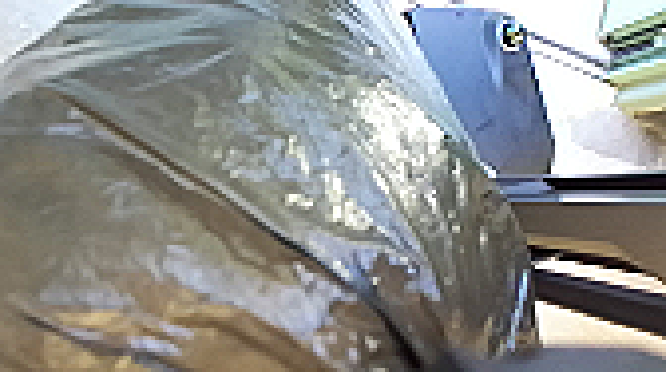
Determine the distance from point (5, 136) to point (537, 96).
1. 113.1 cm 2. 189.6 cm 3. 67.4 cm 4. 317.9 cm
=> 3
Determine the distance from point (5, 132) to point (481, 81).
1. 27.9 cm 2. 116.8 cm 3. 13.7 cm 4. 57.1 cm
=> 4
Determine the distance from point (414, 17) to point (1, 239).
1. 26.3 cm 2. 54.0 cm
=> 2
